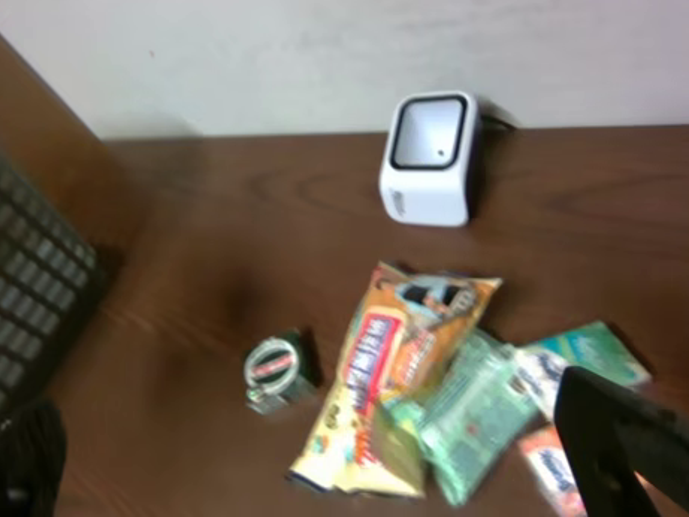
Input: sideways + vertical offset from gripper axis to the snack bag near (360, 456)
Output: Right by 46 millimeters; down by 207 millimeters.
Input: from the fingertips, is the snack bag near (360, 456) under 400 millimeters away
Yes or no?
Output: Yes.
